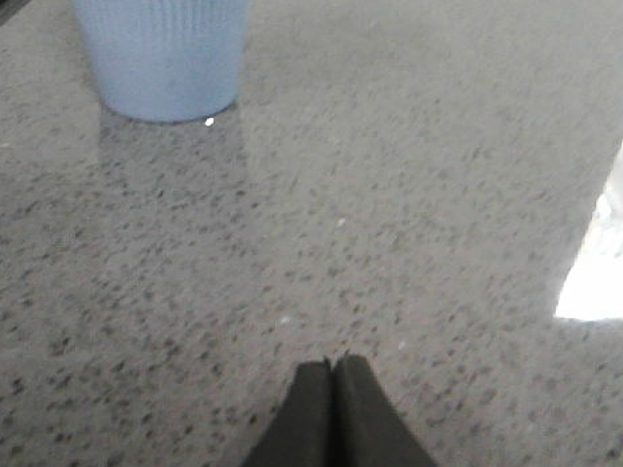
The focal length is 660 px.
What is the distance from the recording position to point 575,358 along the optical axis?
17.4 cm

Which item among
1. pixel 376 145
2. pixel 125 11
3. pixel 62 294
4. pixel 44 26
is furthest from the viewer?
pixel 44 26

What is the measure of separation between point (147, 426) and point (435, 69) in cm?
23.5

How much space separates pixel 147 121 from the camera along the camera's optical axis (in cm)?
26.1

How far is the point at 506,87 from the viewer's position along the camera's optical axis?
1.023ft

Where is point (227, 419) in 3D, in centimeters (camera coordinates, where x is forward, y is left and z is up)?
(15.3, 1.9, -4.3)

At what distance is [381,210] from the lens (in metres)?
0.224

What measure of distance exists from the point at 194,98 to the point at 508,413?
16.6 centimetres

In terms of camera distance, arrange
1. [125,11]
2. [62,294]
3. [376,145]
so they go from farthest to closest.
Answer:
[376,145] → [125,11] → [62,294]

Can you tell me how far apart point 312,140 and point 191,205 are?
0.207ft

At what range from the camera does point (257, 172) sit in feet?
0.777

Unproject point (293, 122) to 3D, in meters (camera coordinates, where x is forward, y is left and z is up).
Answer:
(0.269, 0.007, 0.045)

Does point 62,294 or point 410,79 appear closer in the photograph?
point 62,294

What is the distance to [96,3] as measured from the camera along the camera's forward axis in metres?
0.230

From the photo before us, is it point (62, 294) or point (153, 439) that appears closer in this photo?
point (153, 439)

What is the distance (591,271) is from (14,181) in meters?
0.189

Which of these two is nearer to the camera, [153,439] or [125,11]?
[153,439]

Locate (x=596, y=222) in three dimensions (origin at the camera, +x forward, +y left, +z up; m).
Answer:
(0.227, -0.100, 0.004)

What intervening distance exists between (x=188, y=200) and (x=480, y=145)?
0.396 ft

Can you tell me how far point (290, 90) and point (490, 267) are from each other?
5.25 inches

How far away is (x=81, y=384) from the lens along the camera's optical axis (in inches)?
6.23

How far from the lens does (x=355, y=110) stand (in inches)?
11.08

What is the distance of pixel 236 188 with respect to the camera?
8.99 inches
